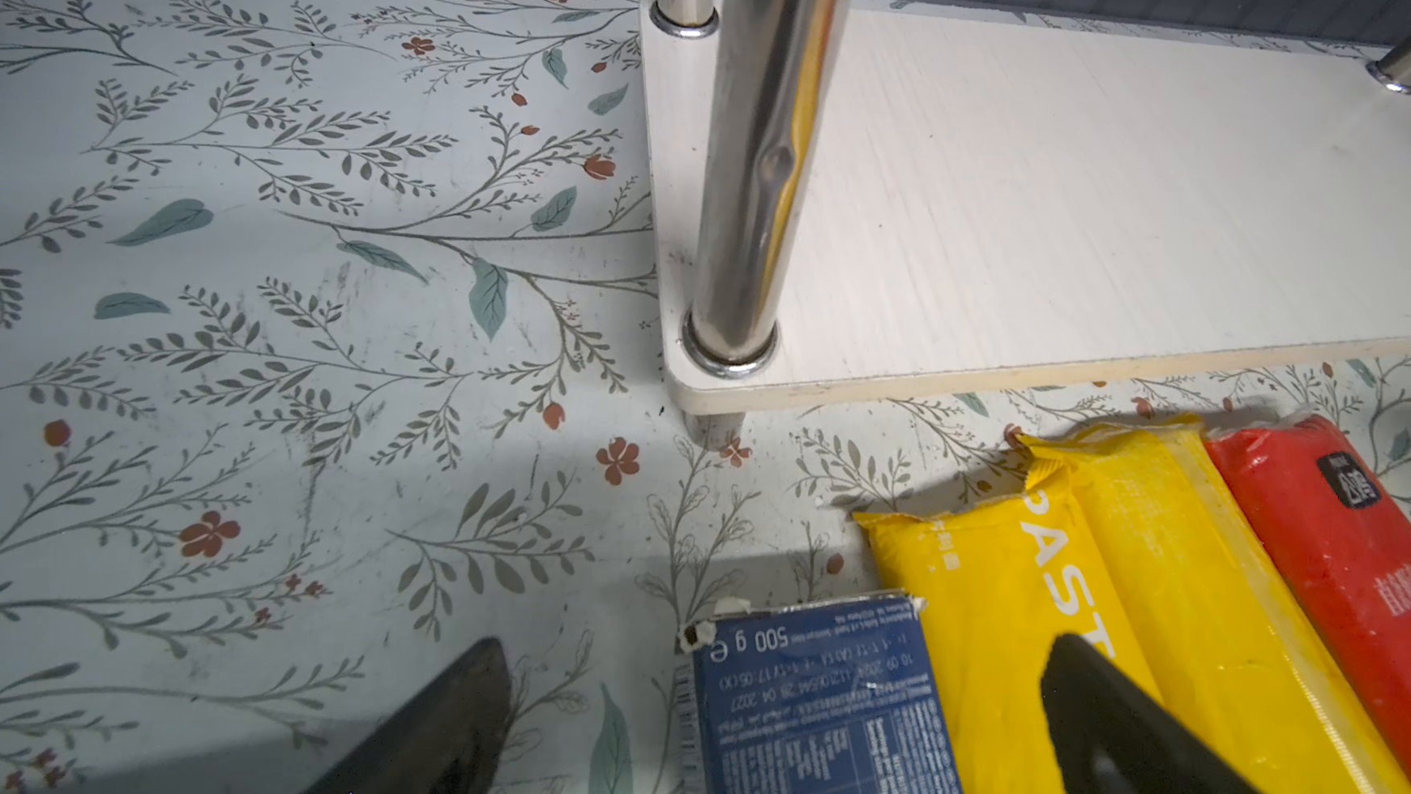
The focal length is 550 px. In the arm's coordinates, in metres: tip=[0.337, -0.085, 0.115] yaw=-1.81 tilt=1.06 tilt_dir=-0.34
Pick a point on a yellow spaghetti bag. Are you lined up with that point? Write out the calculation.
Yellow spaghetti bag: at (1248, 676)
Where the gripper would land, going straight down: (733, 691)
Offset right in the picture ≈ 0.175 m
Offset up in the picture ≈ 0.005 m
Picture right, in the arm's axes = (cos(yaw), sin(yaw)) = (cos(-1.81), sin(-1.81)) = (-0.237, -0.972)
Picture up, in the arm's axes = (-sin(yaw), cos(yaw)) = (0.972, -0.237)
Move = offset right · picture right + offset up · picture up = 0.175 · (-0.237, -0.972) + 0.005 · (0.972, -0.237) = (-0.037, -0.171) m
Goal = tip + move = (0.337, -0.085) + (-0.037, -0.171) = (0.300, -0.256) m
Length of the move = √((-0.037)² + (-0.171)²) = 0.175 m
Lined up (within 0.02 m)? 0.175 ≥ 0.02, so no
